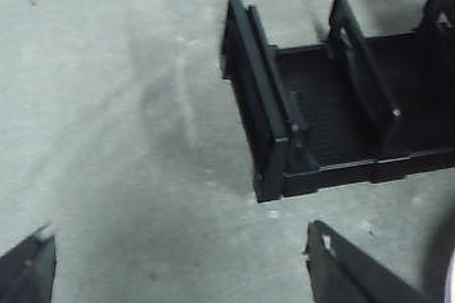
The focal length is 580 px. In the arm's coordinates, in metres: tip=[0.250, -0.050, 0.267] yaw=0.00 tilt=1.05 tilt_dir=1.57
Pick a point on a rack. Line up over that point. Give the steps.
Rack: pixel (329, 113)
Going straight down, the gripper lands: below the image
Gap right in the image: about 0.108 m
Gap up in the image: about 0.215 m
Image right, in the arm's axes = (cos(yaw), sin(yaw)) = (cos(0.00), sin(0.00)) = (1.000, 0.000)
Image up, in the arm's axes = (-sin(yaw), cos(yaw)) = (0.000, 1.000)
Move = gap right * image right + gap up * image up = 0.108 * (1.000, 0.000) + 0.215 * (0.000, 1.000) = (0.108, 0.215) m
New position = tip + move = (0.250, -0.050) + (0.108, 0.215) = (0.358, 0.165) m
Length of the move = sqrt(0.108^2 + 0.215^2) = 0.241 m
Lined up already (within 0.02 m)? 0.241 >= 0.02, so no
